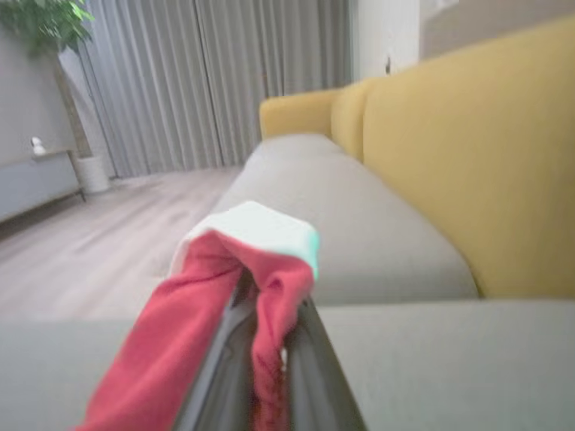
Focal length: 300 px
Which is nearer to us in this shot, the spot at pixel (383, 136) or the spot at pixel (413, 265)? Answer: The spot at pixel (413, 265)
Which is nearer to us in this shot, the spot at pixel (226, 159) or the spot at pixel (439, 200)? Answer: The spot at pixel (439, 200)
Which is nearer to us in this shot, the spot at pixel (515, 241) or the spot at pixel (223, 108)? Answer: The spot at pixel (515, 241)
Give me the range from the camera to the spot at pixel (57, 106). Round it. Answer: 279 cm
